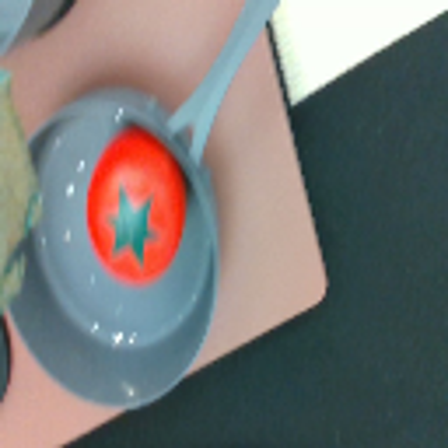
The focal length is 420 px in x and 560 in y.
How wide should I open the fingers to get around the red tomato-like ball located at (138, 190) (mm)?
57 mm.
